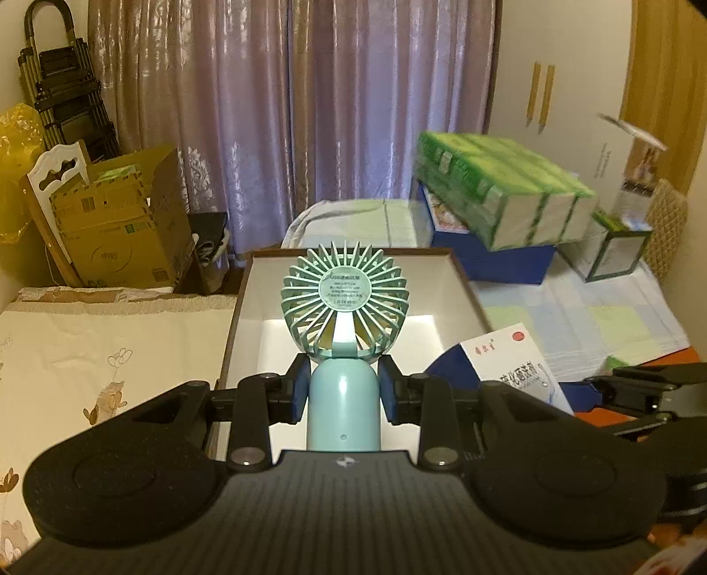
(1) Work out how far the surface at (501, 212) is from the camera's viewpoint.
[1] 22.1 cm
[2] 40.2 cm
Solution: 2
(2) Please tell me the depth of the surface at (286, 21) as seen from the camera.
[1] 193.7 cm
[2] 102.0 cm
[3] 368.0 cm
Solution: 2
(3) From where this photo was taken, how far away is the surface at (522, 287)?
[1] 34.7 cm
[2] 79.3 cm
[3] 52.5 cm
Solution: 3
